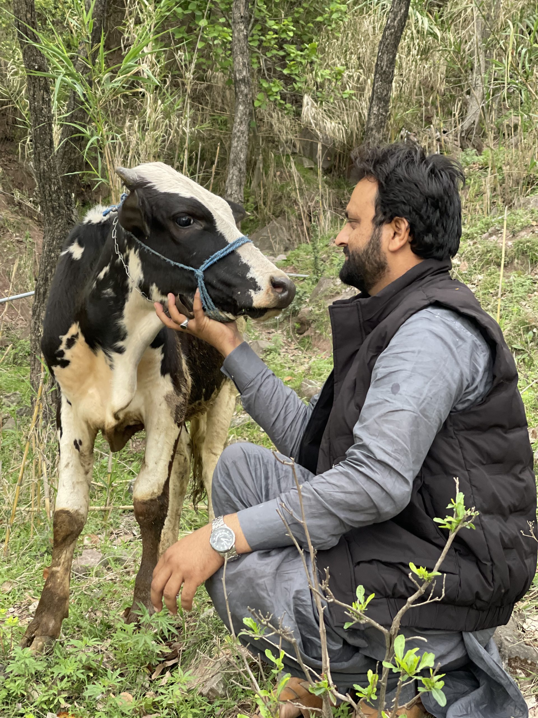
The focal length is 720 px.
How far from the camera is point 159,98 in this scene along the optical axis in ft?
23.8

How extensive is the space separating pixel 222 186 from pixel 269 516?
8.74m

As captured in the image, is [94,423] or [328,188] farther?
[328,188]

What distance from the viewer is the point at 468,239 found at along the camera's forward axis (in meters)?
7.79

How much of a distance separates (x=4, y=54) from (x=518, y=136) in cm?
699

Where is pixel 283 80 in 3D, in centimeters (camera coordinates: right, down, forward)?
(23, -435, 1123)

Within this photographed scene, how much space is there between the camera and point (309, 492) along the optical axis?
7.41 ft

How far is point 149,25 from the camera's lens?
5.51m

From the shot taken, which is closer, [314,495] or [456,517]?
[456,517]

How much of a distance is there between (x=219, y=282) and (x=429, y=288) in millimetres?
889

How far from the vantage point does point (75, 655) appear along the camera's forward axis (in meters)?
2.95

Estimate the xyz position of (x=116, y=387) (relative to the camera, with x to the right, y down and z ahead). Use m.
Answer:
(-0.69, 0.13, 3.25)

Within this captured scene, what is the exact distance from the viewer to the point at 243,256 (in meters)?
2.94

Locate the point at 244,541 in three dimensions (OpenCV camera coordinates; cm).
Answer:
(-8, 60, 235)

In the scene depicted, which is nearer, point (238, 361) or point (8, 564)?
point (238, 361)

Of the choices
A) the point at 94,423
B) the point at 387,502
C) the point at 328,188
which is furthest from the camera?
the point at 328,188

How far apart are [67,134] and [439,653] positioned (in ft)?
15.5

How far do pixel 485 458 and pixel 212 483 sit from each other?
106cm

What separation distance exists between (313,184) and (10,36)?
481 cm

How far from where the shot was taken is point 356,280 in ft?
8.91

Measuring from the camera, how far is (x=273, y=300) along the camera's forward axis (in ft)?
9.25

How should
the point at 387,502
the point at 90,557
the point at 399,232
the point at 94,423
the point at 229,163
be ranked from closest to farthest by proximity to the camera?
the point at 387,502 → the point at 399,232 → the point at 94,423 → the point at 90,557 → the point at 229,163

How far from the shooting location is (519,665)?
2852 millimetres
